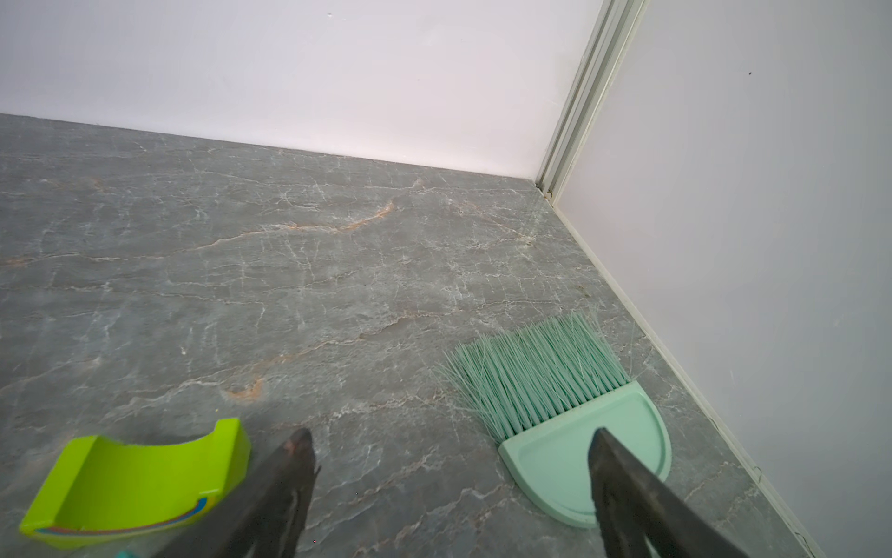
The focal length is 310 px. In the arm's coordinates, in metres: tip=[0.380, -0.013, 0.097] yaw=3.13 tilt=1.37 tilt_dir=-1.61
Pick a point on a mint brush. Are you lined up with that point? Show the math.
Mint brush: pixel (555, 381)
Spot straight below the gripper: (419, 535)
Offset right in the image ≈ 0.086 m
Offset up in the image ≈ 0.082 m
Image right, in the arm's axes = (cos(yaw), sin(yaw)) = (cos(3.13), sin(3.13)) = (-1.000, 0.012)
Image up, in the arm's axes = (-sin(yaw), cos(yaw)) = (-0.012, -1.000)
Move = offset right · image right + offset up · image up = 0.086 · (-1.000, 0.012) + 0.082 · (-0.012, -1.000) = (-0.087, -0.081) m
Target = tip + move = (0.380, -0.013) + (-0.087, -0.081) = (0.293, -0.094) m
Length of the move = √((-0.087)² + (-0.081)²) = 0.119 m
Lined up (within 0.02 m)? 0.119 ≥ 0.02, so no
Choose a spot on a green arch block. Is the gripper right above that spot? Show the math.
Green arch block: pixel (135, 478)
Spot straight below the gripper: (419, 535)
Offset right in the image ≈ -0.118 m
Offset up in the image ≈ 0.007 m
Image right, in the arm's axes = (cos(yaw), sin(yaw)) = (cos(3.13), sin(3.13)) = (-1.000, 0.012)
Image up, in the arm's axes = (-sin(yaw), cos(yaw)) = (-0.012, -1.000)
Move = offset right · image right + offset up · image up = -0.118 · (-1.000, 0.012) + 0.007 · (-0.012, -1.000) = (0.118, -0.008) m
Target = tip + move = (0.380, -0.013) + (0.118, -0.008) = (0.498, -0.021) m
Length of the move = √(0.118² + (-0.008)²) = 0.118 m
Lined up (within 0.02 m)? 0.118 ≥ 0.02, so no
